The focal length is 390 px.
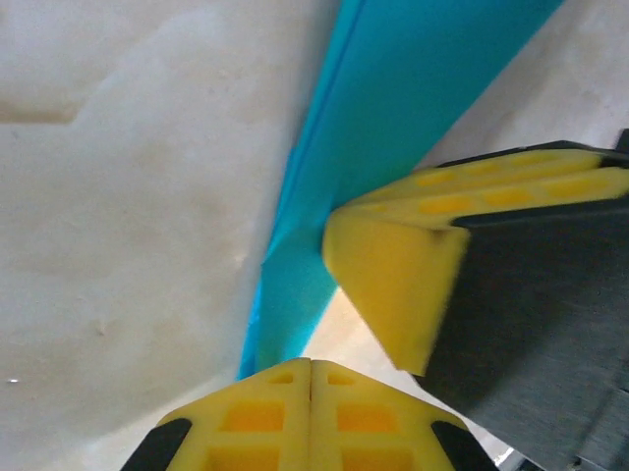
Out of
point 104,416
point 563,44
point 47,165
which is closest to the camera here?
point 47,165

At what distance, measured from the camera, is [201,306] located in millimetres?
88

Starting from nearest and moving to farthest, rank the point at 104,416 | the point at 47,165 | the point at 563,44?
the point at 47,165
the point at 104,416
the point at 563,44

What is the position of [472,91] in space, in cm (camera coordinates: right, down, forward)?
(4.6, -4.1, 10.8)

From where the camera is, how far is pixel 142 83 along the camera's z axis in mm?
66

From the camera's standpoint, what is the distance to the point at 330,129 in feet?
0.292

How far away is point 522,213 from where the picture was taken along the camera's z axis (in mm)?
65

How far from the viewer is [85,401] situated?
7.9cm

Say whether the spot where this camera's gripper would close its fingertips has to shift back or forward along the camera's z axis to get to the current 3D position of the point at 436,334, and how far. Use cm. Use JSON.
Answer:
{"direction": "back", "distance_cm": 2.1}

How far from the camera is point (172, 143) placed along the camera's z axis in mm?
73

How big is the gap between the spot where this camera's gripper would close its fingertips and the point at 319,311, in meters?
0.021

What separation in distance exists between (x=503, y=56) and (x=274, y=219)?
0.259 ft

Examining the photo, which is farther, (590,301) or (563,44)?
(563,44)

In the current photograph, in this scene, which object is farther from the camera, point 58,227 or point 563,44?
point 563,44

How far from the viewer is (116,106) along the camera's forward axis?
65 millimetres

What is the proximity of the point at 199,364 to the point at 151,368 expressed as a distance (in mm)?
11

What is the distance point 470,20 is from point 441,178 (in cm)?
3.9

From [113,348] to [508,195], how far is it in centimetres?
8.7

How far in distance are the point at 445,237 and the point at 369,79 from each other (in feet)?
0.146

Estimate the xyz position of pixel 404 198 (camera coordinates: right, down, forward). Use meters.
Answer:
(0.022, -0.009, 0.090)

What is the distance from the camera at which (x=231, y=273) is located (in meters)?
0.090

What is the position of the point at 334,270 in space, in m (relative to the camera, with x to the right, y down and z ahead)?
(0.007, 0.008, 0.096)

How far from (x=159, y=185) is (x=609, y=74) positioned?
0.197 m

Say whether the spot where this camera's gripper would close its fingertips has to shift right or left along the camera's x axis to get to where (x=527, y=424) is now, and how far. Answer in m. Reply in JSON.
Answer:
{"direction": "right", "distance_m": 0.042}

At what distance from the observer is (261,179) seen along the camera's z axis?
8.6 centimetres

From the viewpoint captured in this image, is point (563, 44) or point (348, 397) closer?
point (348, 397)

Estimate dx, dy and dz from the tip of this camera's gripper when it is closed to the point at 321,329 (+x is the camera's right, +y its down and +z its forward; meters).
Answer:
(0.003, -0.008, 0.021)
